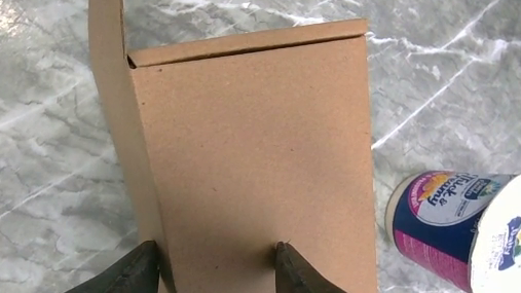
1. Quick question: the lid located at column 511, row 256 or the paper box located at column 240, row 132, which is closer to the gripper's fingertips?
The paper box
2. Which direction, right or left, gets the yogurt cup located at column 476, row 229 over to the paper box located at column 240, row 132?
Left
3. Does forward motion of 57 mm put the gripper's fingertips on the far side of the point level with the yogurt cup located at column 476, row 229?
Yes
